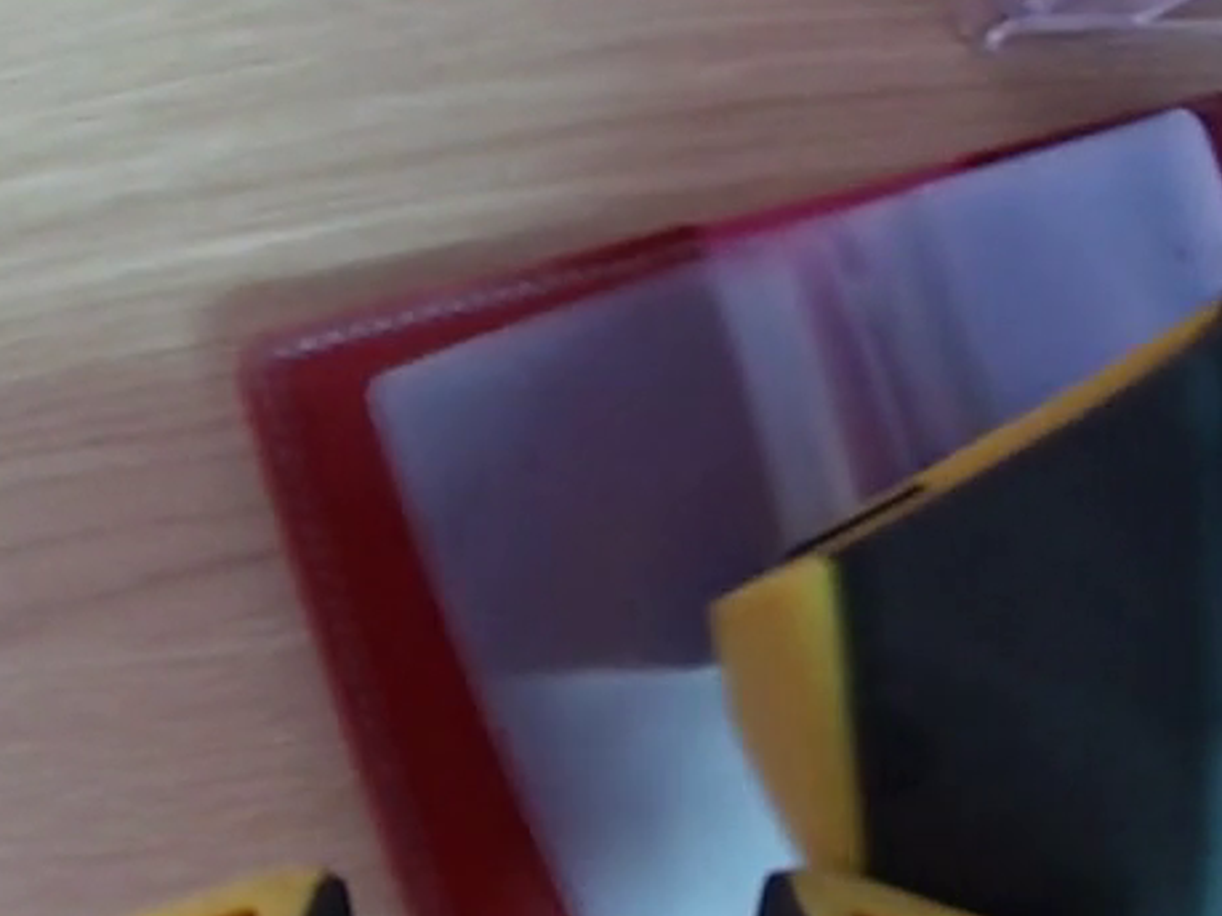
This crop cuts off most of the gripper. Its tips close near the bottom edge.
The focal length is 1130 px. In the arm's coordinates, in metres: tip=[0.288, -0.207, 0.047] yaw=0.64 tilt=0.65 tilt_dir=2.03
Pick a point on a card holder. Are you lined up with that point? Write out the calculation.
Card holder: pixel (344, 651)
Where the gripper would land if lowered straight down: (505, 808)
Gap right in the picture ≈ -0.019 m
Gap up in the picture ≈ 0.020 m
Picture right, in the arm's axes = (cos(yaw), sin(yaw)) = (cos(0.64), sin(0.64)) = (0.802, 0.597)
Picture up, in the arm's axes = (-sin(yaw), cos(yaw)) = (-0.597, 0.802)
Move = gap right × picture right + gap up × picture up = -0.019 × (0.802, 0.597) + 0.020 × (-0.597, 0.802) = (-0.027, 0.005) m
Goal = tip + move = (0.288, -0.207) + (-0.027, 0.005) = (0.261, -0.202) m
Distance to move = √((-0.027)² + 0.005²) = 0.027 m
Lined up (within 0.02 m)? 0.027 ≥ 0.02, so no
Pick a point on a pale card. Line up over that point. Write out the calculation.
Pale card: pixel (637, 866)
Where the gripper would land if lowered straight down: (505, 808)
Gap right in the picture ≈ 0.018 m
Gap up in the picture ≈ -0.008 m
Picture right, in the arm's axes = (cos(yaw), sin(yaw)) = (cos(0.64), sin(0.64)) = (0.802, 0.597)
Picture up, in the arm's axes = (-sin(yaw), cos(yaw)) = (-0.597, 0.802)
Move = gap right × picture right + gap up × picture up = 0.018 × (0.802, 0.597) + (-0.008) × (-0.597, 0.802) = (0.019, 0.004) m
Goal = tip + move = (0.288, -0.207) + (0.019, 0.004) = (0.307, -0.203) m
Distance to move = √(0.019² + 0.004²) = 0.019 m
Lined up before moving (within 0.02 m)? 0.019 < 0.02, so yes
